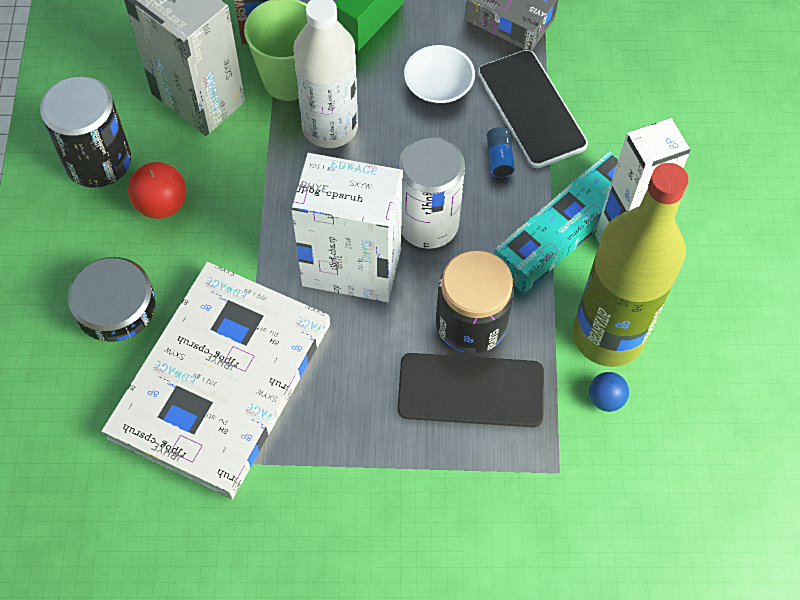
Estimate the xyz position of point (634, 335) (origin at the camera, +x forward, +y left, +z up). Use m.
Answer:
(1.166, -0.227, -0.034)

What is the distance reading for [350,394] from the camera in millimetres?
1215

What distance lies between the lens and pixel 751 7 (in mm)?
1443

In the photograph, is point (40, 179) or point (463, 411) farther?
point (40, 179)

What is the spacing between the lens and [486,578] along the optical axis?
1.134 meters

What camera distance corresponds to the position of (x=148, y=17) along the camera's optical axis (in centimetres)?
122.1

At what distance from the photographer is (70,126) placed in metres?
1.225

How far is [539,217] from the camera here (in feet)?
4.149

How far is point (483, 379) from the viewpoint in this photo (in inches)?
47.84

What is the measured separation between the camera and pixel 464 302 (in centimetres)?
115.5

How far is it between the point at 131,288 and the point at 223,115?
245 mm

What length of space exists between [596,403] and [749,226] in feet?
0.938

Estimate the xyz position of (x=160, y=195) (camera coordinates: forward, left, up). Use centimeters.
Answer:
(126.0, 25.1, 11.0)

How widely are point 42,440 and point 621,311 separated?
0.579m

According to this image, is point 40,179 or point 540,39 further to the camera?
point 540,39

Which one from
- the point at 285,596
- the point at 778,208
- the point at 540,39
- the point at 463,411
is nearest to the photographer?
the point at 285,596

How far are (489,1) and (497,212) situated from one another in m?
0.264
